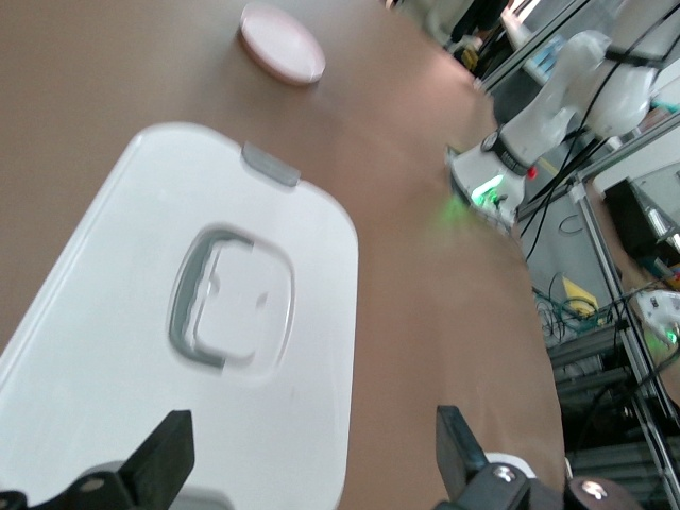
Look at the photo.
Q: what is distance of the pink plate @ (282, 44) to the camera
Answer in centimeters.
A: 82.8 cm.
Q: i need the depth for the white lidded box @ (299, 352)
Answer in centimeters.
A: 34.8 cm.
Q: What distance separates the point at (100, 422) from the camera? Answer in centimeters.
A: 24.1 cm.
Q: Depth comparison between the point at (222, 232) and the point at (213, 492): which is farther?
A: The point at (222, 232).
Q: Which is the far one, the point at (251, 373) or the point at (23, 68)?
A: The point at (23, 68).
Q: Quick one: depth of the point at (208, 428)? Answer in centimeters.
A: 27.5 cm.
Q: How far off is the point at (481, 129) from the pink plate @ (282, 44)? Answer in centimeters.
A: 77.5 cm.
Q: Give me the depth of the point at (481, 129). Answer in centimeters.
A: 134.4 cm.
